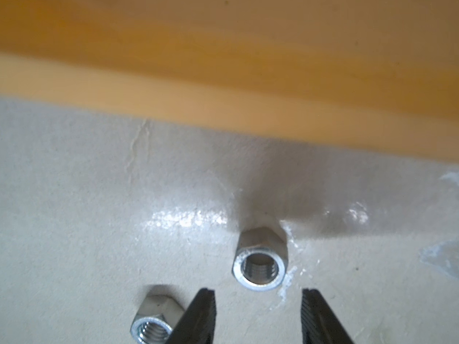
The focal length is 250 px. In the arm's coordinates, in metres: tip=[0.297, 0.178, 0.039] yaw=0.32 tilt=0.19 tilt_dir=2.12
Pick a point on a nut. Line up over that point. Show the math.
Nut: at (259, 265)
Spot straight below the gripper: (262, 264)
Gap right in the picture ≈ -0.001 m
Gap up in the picture ≈ -0.003 m
Picture right, in the arm's axes = (cos(yaw), sin(yaw)) = (cos(0.32), sin(0.32)) = (0.949, 0.315)
Picture up, in the arm's axes = (-sin(yaw), cos(yaw)) = (-0.315, 0.949)
Move = gap right · picture right + gap up · picture up = -0.001 · (0.949, 0.315) + (-0.003) · (-0.315, 0.949) = (0.000, -0.003) m
Target = tip + move = (0.297, 0.178) + (0.000, -0.003) = (0.297, 0.175) m
Length of the move = √(0.000² + (-0.003)²) = 0.003 m
Lined up before the move (within 0.02 m)? 0.003 < 0.02, so yes
